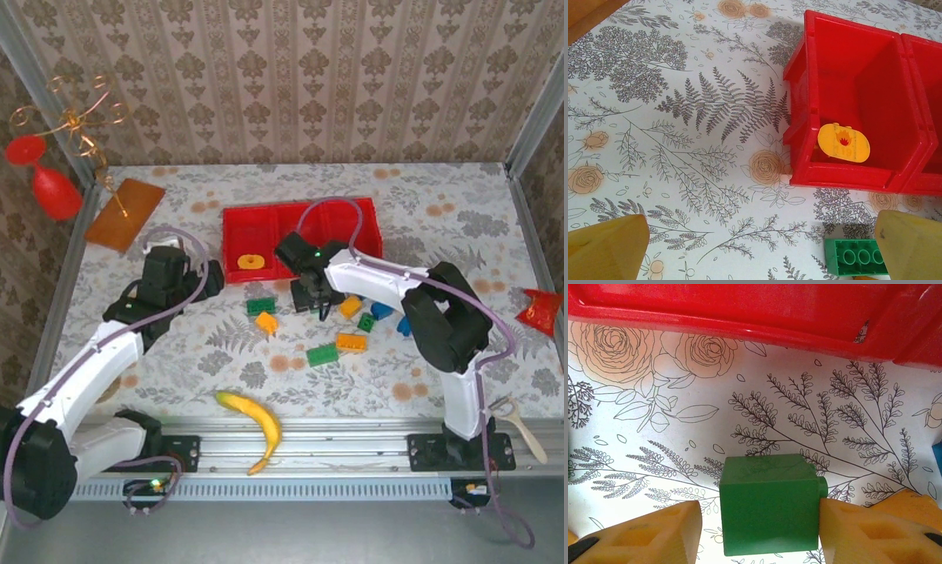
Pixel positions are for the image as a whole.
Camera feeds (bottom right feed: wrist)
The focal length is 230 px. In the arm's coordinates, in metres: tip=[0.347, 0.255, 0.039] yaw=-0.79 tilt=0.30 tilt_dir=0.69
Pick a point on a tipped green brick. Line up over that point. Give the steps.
Tipped green brick: pixel (770, 503)
Spot straight below the gripper: (759, 510)
Gap right in the picture ≈ 0.004 m
Gap up in the picture ≈ 0.006 m
Picture right, in the arm's axes = (cos(yaw), sin(yaw)) = (cos(-0.79), sin(-0.79)) = (0.704, -0.710)
Picture up, in the arm's axes = (-sin(yaw), cos(yaw)) = (0.710, 0.704)
Move = gap right * picture right + gap up * picture up = 0.004 * (0.704, -0.710) + 0.006 * (0.710, 0.704) = (0.007, 0.001) m
Goal = tip + move = (0.347, 0.255) + (0.007, 0.001) = (0.354, 0.256) m
Distance to move = sqrt(0.007^2 + 0.001^2) = 0.007 m
Lined up to begin with (within 0.02 m)? 0.007 < 0.02, so yes
